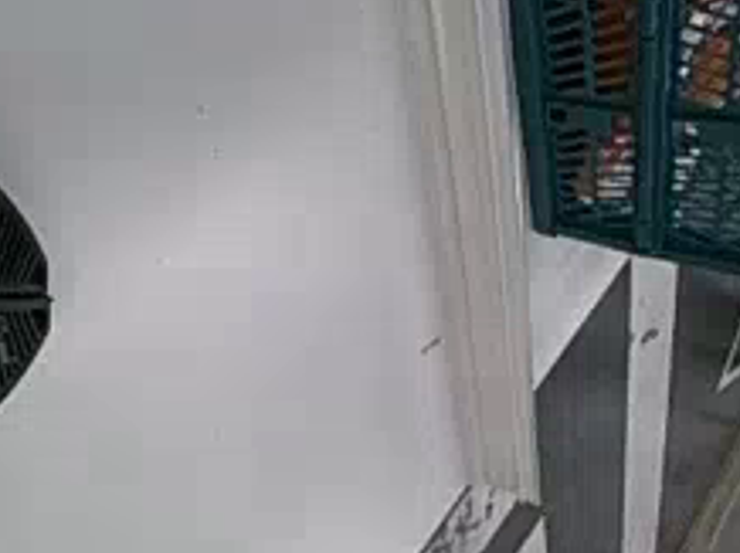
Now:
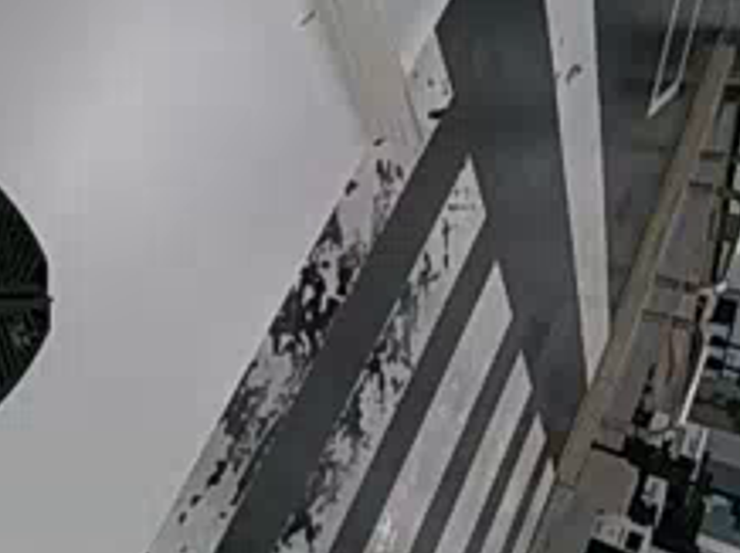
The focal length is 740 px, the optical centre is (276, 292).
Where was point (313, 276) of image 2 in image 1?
hidden
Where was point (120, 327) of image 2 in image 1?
out of view
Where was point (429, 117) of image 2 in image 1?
hidden
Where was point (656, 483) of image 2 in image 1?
out of view
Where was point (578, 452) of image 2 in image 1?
out of view
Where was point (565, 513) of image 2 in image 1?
out of view
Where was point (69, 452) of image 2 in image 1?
out of view
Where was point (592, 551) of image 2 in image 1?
out of view
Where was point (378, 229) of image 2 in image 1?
hidden
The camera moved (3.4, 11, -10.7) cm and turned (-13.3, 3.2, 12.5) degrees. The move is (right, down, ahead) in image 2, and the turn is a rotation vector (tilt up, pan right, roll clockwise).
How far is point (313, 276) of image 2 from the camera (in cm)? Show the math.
Same point in image 1: hidden, so can't triangulate
Depth by eye ≈ 208.8 cm
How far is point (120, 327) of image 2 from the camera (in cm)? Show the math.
Same point in image 1: out of view, so can't triangulate
Depth by eye ≈ 43.3 cm
